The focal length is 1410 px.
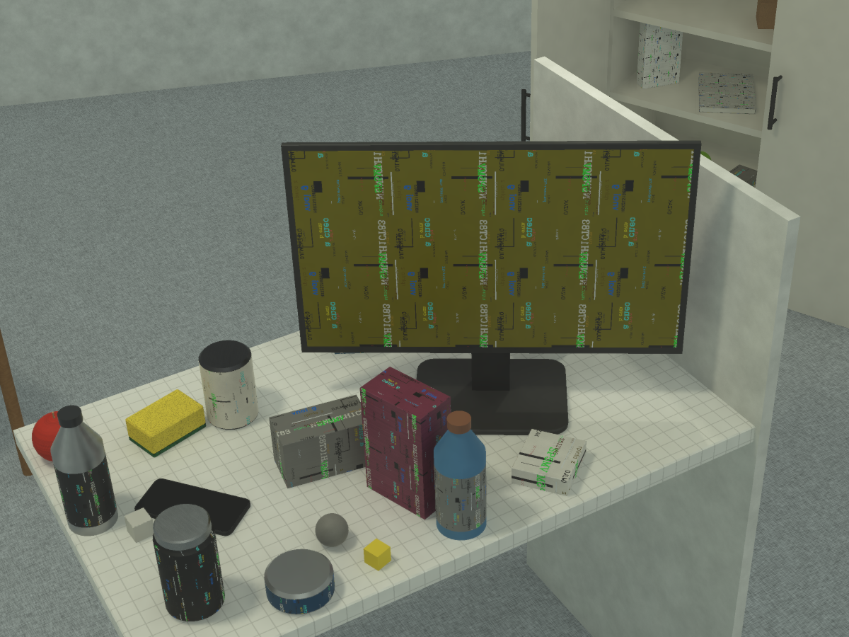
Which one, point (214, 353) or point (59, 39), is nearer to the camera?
point (214, 353)

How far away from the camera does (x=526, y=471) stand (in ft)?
6.166

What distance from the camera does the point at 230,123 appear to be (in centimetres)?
443.7

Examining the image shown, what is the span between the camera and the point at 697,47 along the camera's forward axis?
11.898 ft

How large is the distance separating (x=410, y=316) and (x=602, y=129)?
411 mm

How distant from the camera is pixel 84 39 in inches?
177.57

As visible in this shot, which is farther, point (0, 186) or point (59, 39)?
point (59, 39)

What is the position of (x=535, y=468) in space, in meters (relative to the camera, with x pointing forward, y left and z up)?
(1.882, -0.148, -0.200)

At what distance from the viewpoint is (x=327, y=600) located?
1.725 metres

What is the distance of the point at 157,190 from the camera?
4105 mm

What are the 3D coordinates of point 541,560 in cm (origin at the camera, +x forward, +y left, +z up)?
(275.4, -22.8, -47.2)

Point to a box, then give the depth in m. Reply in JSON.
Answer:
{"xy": [318, 441], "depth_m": 1.881}

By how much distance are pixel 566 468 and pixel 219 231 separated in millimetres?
2205

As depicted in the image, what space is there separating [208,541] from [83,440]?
0.769 ft

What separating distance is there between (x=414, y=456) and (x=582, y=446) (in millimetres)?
257

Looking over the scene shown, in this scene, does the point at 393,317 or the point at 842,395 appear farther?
the point at 842,395

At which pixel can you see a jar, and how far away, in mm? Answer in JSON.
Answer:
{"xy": [188, 563], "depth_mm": 1652}

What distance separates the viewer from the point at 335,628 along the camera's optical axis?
8.841ft

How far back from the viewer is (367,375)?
2.108m
